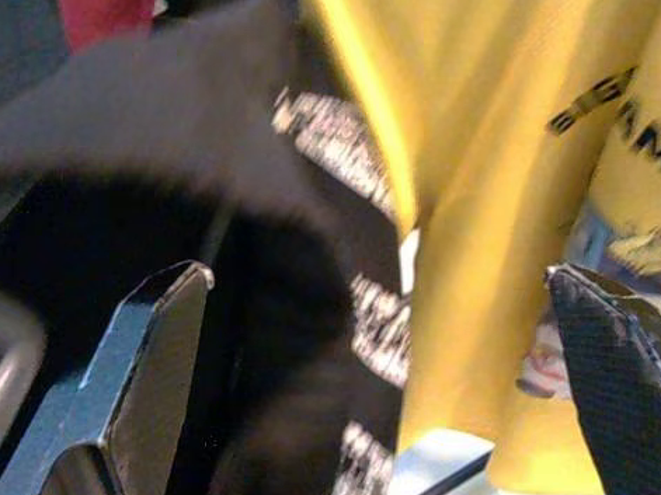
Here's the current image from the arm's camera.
Taking depth into account, what's the distance between the spot at [644, 93] and the spot at [599, 293]? In meters, please. About 0.13 m
How far from the camera would you say the spot at [599, 293] is? In meters, please. About 0.09 m
Along the viewing direction, how far away is the spot at [630, 269]? In meters, please. About 0.23 m
Is the separation between the spot at [82, 441] and the camera under 0.09 m? Yes or no? Yes
how far away is the spot at [569, 327] from the camera in this shot
In meters, please. About 0.10 m
Please tell me the depth of the spot at [644, 93] as seen from the camera. In meters, please. About 0.19 m
How far from the camera would you say the spot at [545, 111] is? In meters, please. About 0.22 m
